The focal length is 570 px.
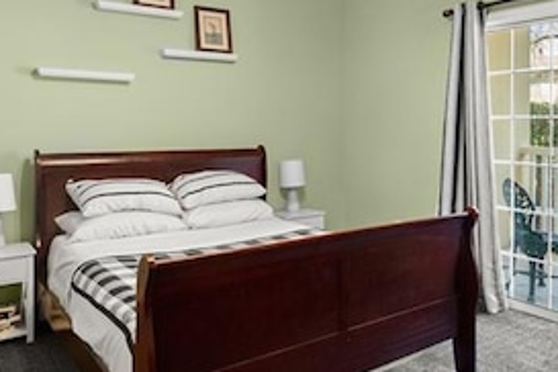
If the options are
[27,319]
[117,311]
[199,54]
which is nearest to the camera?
[117,311]

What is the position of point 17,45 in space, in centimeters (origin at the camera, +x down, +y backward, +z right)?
(-90, -378, -161)

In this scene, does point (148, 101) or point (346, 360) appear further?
point (148, 101)

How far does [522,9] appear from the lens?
348 centimetres

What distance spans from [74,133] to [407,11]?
262 centimetres

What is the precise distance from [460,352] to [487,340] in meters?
0.57

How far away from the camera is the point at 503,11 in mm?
3612

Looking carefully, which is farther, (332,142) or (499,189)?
(332,142)

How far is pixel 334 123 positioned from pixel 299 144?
16.5 inches

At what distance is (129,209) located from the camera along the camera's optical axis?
3.67 metres

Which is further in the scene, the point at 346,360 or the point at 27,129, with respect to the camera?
the point at 27,129

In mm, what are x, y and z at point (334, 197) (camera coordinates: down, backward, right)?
(86, -5192, 530)

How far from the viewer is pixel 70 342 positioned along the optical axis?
125 inches

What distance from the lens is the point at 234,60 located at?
4.54 meters

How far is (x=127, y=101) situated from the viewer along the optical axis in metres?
4.17

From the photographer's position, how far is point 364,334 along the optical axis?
2516mm

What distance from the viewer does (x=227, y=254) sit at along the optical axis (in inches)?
82.8

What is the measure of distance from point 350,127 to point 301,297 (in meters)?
2.97

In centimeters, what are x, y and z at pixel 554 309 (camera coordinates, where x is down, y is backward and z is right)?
(80, -358, 181)

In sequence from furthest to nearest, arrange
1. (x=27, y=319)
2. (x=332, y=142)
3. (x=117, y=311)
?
(x=332, y=142) → (x=27, y=319) → (x=117, y=311)

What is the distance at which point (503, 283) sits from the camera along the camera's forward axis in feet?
12.7

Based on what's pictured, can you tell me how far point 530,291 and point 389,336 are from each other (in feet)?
5.54

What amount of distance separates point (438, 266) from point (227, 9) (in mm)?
2755
